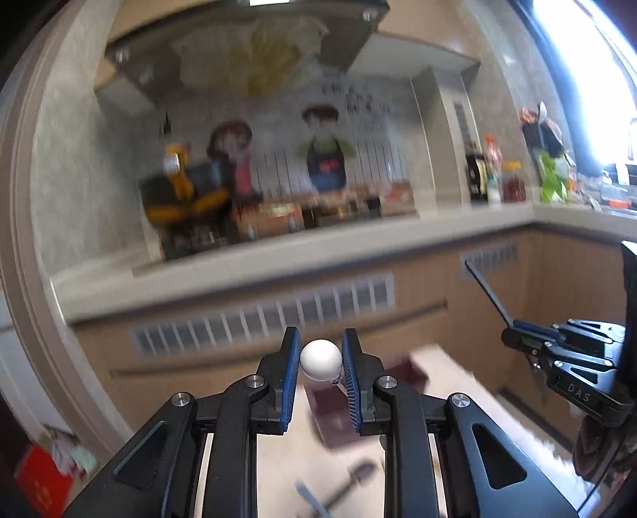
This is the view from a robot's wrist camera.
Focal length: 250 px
How much further from the camera does the spot at pixel (308, 170) appear to be than the spot at pixel (437, 288)?
A. 42 cm
B. 329 cm
C. 84 cm
D. 166 cm
A. 42 cm
For the log: distance between the spot at pixel (437, 288) and the spot at pixel (514, 150)?
A. 161 cm
B. 79 cm
C. 327 cm
D. 39 cm
B. 79 cm
What's the range from the camera to the spot at pixel (225, 253)?
A. 40 cm
B. 22 cm
C. 72 cm
D. 131 cm
A. 40 cm
Estimate how far from the lens the spot at pixel (302, 331) is.
A. 102 cm
B. 48 cm
B. 48 cm
